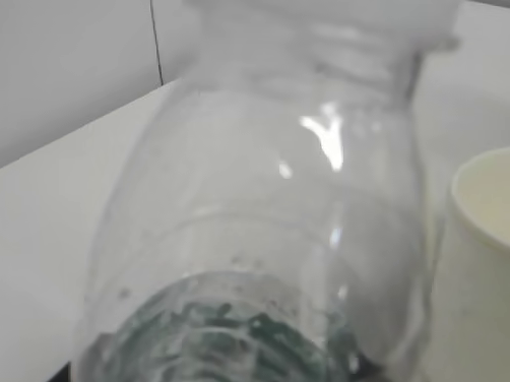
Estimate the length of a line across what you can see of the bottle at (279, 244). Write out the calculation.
Actual size ≈ 20.6 cm
Edges: (99, 228), (426, 258)
Size in pixels = √((426 - 99)² + (258 - 228)²) = 328 px
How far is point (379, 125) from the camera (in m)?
0.432
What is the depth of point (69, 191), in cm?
35.7
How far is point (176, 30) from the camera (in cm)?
49.4
